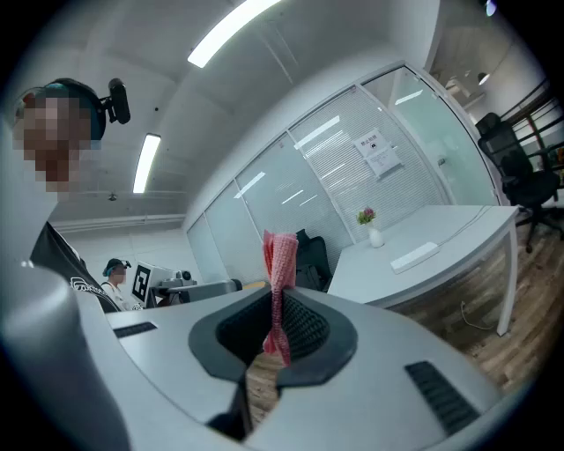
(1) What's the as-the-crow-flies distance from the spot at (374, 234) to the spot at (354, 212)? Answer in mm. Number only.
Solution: 527
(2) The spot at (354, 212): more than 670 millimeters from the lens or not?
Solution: Yes
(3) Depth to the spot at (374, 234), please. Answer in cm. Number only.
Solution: 87.5
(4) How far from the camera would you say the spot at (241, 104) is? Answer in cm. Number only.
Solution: 201.6
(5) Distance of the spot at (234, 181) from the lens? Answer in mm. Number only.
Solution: 2158
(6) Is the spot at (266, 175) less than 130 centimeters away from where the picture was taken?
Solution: No
